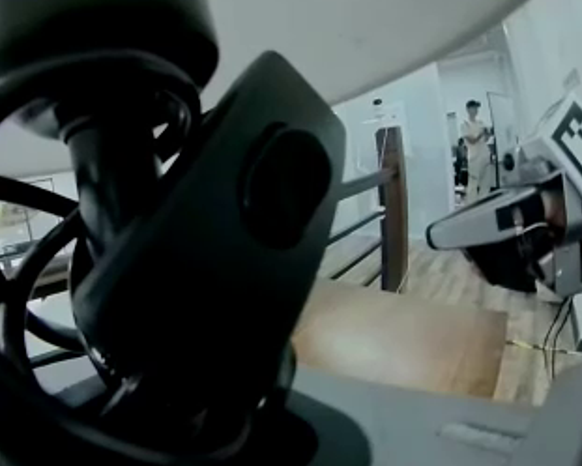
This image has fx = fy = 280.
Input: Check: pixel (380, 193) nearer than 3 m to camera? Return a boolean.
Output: true
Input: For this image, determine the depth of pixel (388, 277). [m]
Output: 1.98 m
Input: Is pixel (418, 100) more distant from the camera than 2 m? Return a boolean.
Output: true
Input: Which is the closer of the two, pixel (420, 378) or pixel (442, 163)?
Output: pixel (420, 378)
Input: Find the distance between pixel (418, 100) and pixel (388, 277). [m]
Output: 2.47 m
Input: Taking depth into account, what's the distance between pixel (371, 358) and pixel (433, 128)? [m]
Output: 3.49 m
